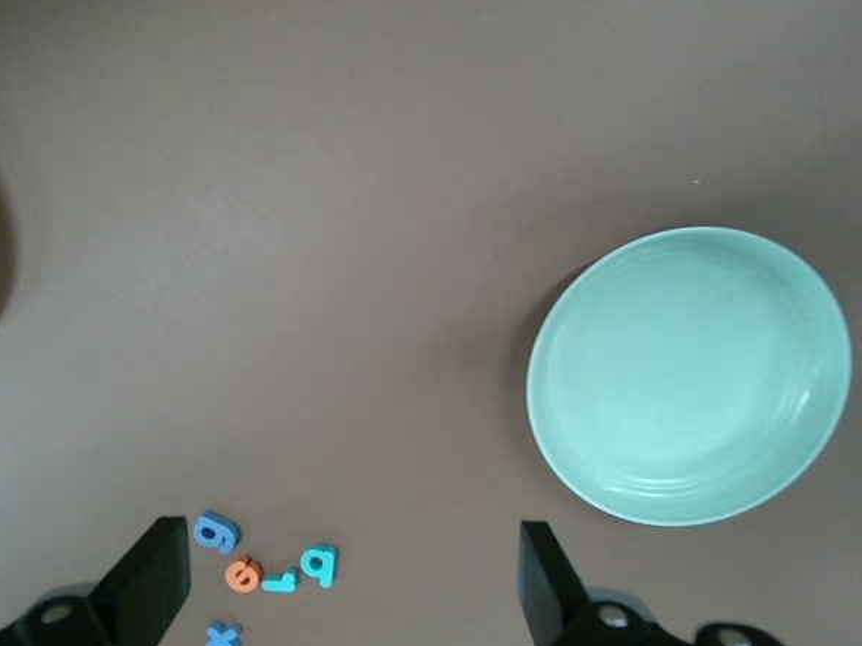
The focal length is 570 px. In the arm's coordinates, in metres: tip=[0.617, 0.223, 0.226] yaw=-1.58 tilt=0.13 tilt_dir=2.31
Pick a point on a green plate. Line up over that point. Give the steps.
Green plate: pixel (691, 362)
Spot straight below the gripper: (408, 347)
Gap right in the picture: about 0.187 m
Gap up in the picture: about -0.009 m
Picture right, in the arm's axes = (cos(yaw), sin(yaw)) = (cos(-1.58), sin(-1.58)) = (-0.009, -1.000)
Picture up, in the arm's axes = (-sin(yaw), cos(yaw)) = (1.000, -0.009)
Move = gap right * picture right + gap up * picture up = 0.187 * (-0.009, -1.000) + (-0.009) * (1.000, -0.009) = (-0.011, -0.187) m
Target = tip + move = (0.617, 0.223) + (-0.011, -0.187) = (0.606, 0.036) m
Distance to move = sqrt((-0.011)^2 + (-0.187)^2) = 0.187 m
Lined up already (within 0.02 m)? 0.187 >= 0.02, so no
